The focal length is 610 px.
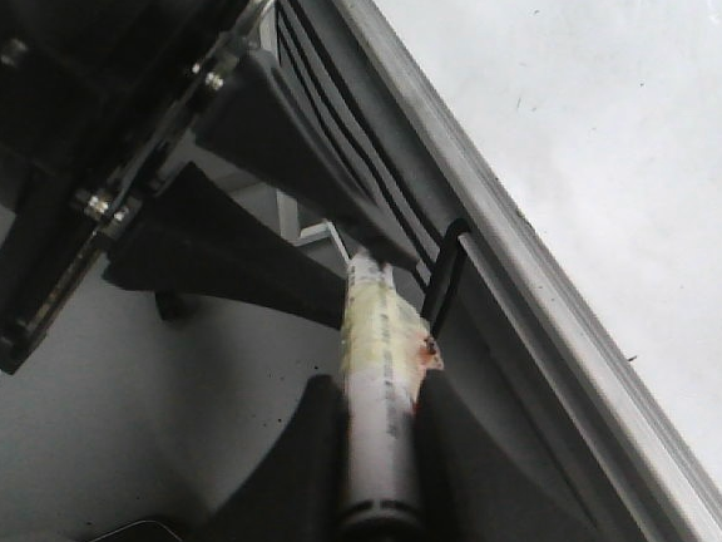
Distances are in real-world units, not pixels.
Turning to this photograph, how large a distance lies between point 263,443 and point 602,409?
36.76 inches

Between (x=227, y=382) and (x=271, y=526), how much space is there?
1172 millimetres

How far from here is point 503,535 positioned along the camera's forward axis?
65 millimetres

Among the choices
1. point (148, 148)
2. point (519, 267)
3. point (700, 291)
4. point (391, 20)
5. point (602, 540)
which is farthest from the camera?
point (391, 20)

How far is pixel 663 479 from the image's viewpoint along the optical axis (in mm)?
254

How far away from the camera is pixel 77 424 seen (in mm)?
1156

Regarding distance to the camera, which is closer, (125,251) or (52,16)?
(52,16)

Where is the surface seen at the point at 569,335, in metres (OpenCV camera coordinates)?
(0.099, 0.030, 0.288)

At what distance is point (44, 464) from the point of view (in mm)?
1113

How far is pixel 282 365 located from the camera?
121.2 cm

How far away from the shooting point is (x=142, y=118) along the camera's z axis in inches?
5.75

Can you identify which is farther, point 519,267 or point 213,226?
point 519,267

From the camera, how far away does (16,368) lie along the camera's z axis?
172 mm

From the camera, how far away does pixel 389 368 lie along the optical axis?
0.122m

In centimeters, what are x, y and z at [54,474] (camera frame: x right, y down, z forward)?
(-53.1, 35.3, 110.2)

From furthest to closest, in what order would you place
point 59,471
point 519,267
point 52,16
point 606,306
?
point 59,471
point 519,267
point 606,306
point 52,16

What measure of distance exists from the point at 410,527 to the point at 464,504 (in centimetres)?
1.6

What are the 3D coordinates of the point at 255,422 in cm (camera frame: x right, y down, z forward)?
(-19.6, 27.9, 115.4)

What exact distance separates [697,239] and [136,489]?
3.477ft

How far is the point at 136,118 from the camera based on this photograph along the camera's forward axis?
0.144m

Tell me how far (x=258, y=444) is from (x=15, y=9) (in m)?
1.079

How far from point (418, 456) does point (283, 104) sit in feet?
0.276

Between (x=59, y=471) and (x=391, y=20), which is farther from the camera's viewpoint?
(x=59, y=471)
